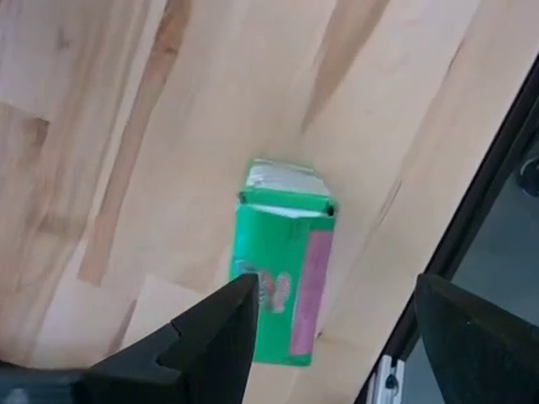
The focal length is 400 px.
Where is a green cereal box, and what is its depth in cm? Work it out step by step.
Pixel: (283, 265)
Opposite edges: (232, 257), (326, 270)
Apparent size = sqrt((326 - 232)**2 + (270 - 257)**2) = 95 px
True size ~ 3.8 cm
Depth = focal length * true size / apparent size = 400 * 3.8 / 95 = 16.0 cm
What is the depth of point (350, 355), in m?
0.312
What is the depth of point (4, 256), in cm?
27.3
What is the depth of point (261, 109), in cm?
25.9
